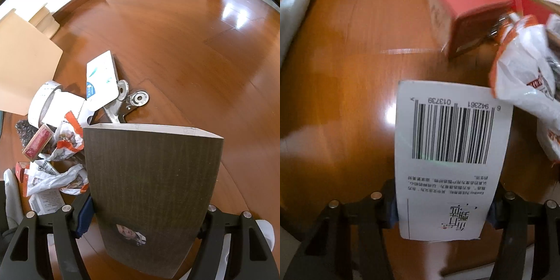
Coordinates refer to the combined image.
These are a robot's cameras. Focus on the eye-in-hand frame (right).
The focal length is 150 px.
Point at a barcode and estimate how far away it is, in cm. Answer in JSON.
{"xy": [450, 149], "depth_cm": 7.0}
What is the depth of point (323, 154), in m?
0.147
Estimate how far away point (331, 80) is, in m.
0.130
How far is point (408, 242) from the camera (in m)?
0.180
